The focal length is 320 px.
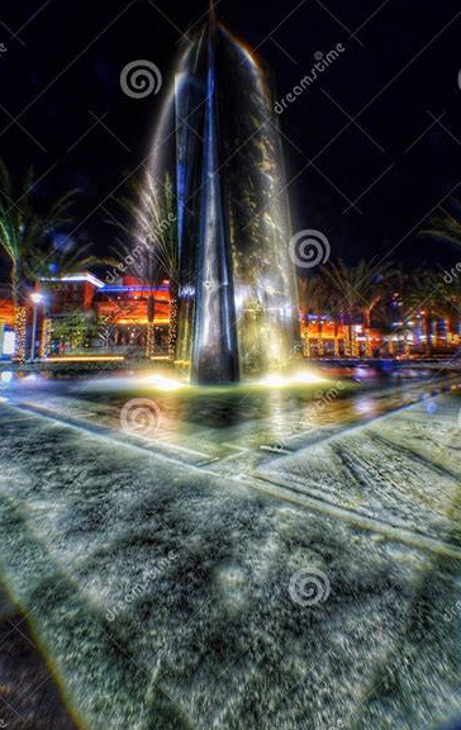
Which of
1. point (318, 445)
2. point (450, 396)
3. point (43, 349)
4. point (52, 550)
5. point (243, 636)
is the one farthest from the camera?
point (43, 349)

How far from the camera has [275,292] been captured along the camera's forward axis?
1032 centimetres

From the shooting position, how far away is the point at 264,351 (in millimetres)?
9704

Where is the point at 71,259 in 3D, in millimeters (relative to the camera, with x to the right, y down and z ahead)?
(-10186, -6892, 20069)

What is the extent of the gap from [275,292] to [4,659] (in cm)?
1006

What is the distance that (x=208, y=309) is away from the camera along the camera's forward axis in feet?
29.4

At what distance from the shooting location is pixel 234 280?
905cm

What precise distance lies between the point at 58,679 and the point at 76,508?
112cm

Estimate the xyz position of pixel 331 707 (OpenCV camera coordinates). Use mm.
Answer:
(281, 955, 976)

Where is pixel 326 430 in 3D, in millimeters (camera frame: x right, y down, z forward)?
(1118, 737, 3870)

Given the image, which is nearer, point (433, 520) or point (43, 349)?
point (433, 520)

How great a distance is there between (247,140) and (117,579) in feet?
39.2

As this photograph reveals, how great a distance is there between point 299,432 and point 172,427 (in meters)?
1.51

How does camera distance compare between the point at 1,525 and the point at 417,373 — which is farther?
the point at 417,373

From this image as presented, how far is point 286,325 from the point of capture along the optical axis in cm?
1075

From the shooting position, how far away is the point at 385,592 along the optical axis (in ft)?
4.48

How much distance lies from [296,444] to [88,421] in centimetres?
277

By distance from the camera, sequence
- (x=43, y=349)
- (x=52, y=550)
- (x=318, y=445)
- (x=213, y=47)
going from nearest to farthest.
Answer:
(x=52, y=550) < (x=318, y=445) < (x=213, y=47) < (x=43, y=349)

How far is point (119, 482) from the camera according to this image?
242cm

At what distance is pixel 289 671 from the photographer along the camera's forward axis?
3.51 ft

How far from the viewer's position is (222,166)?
360 inches

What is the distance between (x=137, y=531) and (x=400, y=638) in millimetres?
1257

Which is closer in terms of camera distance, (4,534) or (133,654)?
(133,654)
